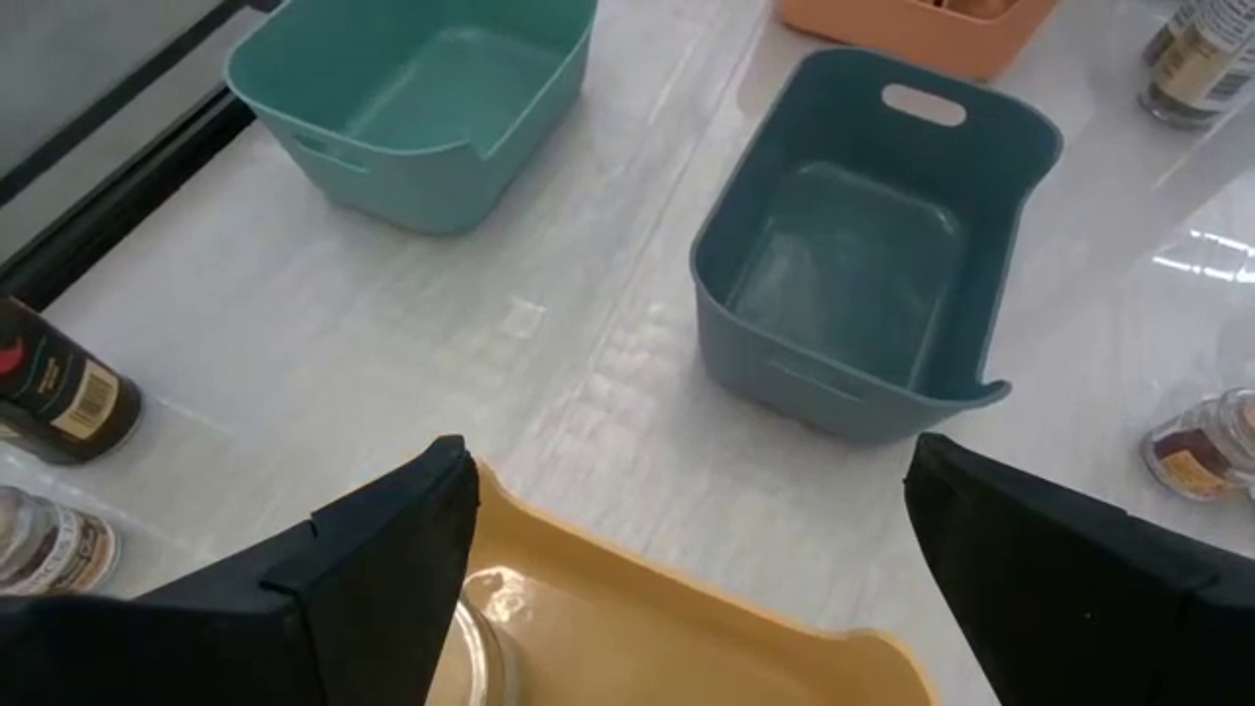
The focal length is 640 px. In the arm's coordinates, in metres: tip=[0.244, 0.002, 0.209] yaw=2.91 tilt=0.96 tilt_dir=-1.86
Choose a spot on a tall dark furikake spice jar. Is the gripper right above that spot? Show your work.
Tall dark furikake spice jar: at (67, 401)
Where the gripper would land: (620, 664)
Offset right in the image ≈ -0.242 m
Offset up in the image ≈ 0.093 m
Image right, in the arm's axes = (cos(yaw), sin(yaw)) = (cos(2.91), sin(2.91)) = (-0.973, 0.230)
Image up, in the arm's axes = (-sin(yaw), cos(yaw)) = (-0.230, -0.973)
Move = offset right × image right + offset up × image up = -0.242 × (-0.973, 0.230) + 0.093 × (-0.230, -0.973) = (0.214, -0.146) m
Target = tip + move = (0.244, 0.002) + (0.214, -0.146) = (0.458, -0.144) m
Distance to move = √(0.214² + (-0.146)²) = 0.259 m
Lined up (within 0.02 m)? 0.259 ≥ 0.02, so no
